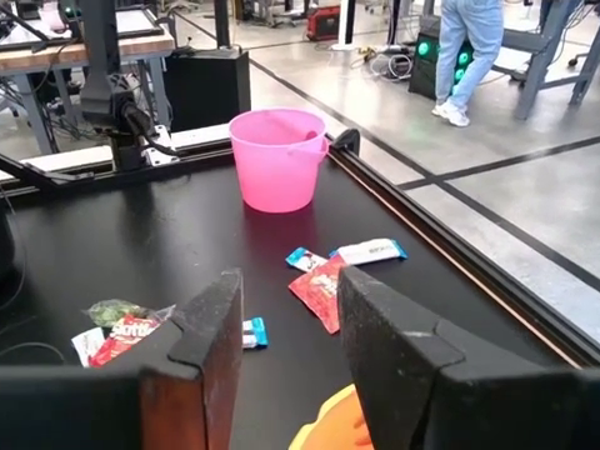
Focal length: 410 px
### Are my fingertips within 0.92 m of the red packet seen at (314, 286)? Return a boolean.
true

